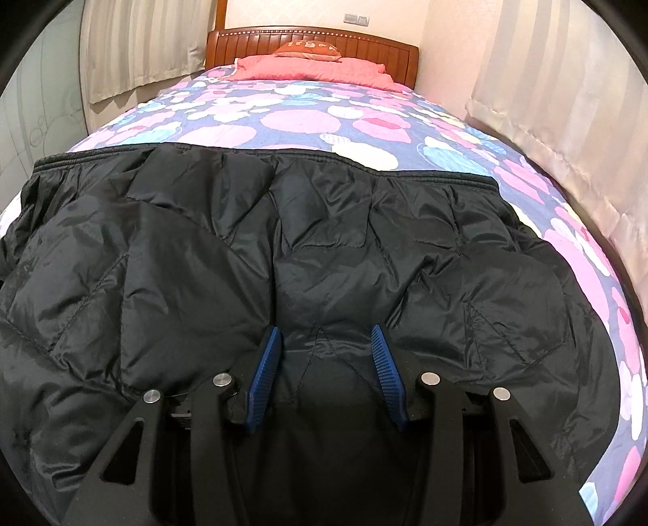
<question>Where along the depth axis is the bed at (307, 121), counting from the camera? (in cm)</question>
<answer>about 41.3 cm</answer>
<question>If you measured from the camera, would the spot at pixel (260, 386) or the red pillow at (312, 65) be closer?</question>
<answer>the spot at pixel (260, 386)</answer>
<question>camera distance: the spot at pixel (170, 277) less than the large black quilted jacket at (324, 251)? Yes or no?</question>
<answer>yes</answer>
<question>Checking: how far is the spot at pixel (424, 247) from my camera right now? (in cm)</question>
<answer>about 14.5 cm</answer>
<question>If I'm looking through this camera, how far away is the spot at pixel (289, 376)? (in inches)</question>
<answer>about 4.1 in</answer>
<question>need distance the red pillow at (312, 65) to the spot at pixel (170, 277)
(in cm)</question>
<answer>about 134.9 cm</answer>
